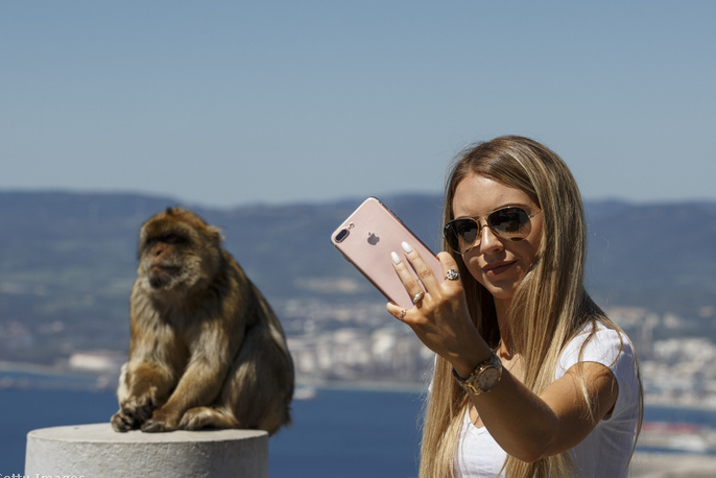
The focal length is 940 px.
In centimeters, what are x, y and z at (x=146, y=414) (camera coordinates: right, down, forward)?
(-94, 78, 418)

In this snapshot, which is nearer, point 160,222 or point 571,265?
point 571,265

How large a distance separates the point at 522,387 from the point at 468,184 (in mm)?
515

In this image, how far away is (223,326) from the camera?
449 centimetres

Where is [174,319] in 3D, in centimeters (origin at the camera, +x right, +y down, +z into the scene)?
(-89, 39, 458)

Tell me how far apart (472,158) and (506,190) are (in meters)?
0.12

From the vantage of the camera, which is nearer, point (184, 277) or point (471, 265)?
point (471, 265)

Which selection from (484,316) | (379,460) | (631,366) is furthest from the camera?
(379,460)

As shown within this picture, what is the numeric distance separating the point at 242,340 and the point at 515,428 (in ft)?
10.6

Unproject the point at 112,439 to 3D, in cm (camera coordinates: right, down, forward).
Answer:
(-94, 77, 360)

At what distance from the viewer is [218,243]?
4.72m

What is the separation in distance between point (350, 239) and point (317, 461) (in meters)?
54.1

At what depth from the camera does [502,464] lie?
1.72 meters

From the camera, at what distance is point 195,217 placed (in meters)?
4.66

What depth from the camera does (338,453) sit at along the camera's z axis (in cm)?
5658

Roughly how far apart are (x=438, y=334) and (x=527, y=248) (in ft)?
1.38

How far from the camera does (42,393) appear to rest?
2927 inches

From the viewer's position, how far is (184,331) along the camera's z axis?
457 cm

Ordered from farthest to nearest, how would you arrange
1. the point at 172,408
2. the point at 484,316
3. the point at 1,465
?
the point at 1,465
the point at 172,408
the point at 484,316

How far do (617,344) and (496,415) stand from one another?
0.33m

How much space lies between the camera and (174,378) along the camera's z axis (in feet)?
14.8

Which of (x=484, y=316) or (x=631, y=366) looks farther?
(x=484, y=316)

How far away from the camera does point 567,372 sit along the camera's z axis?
1.60m
